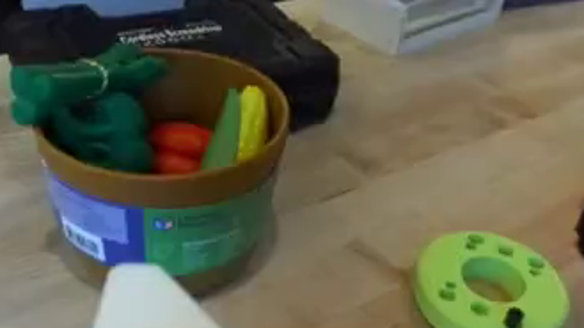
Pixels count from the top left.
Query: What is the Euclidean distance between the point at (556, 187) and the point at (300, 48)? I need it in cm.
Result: 22.5 cm
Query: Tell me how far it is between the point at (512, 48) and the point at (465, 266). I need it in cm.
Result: 38.1 cm
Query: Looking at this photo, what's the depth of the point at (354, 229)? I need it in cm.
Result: 43.8 cm
